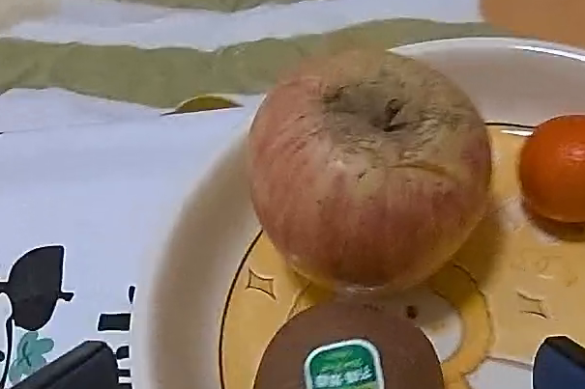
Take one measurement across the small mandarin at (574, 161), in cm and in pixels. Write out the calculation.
Real span ≈ 3.6 cm
Edges: (574, 114), (574, 231)
Span in the image = 231 − 114 = 117 px
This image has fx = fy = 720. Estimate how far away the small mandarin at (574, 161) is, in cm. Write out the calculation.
Distance from the camera = focal length × real span ÷ span in the image = 720 × 3.6 ÷ 117 = 22.2 cm
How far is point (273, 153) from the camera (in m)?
0.189
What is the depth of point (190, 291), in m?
0.214
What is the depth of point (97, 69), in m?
0.640
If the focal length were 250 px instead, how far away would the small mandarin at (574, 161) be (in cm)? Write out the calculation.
Distance from the camera = focal length × real span ÷ span in the image = 250 × 3.6 ÷ 117 = 7.7 cm
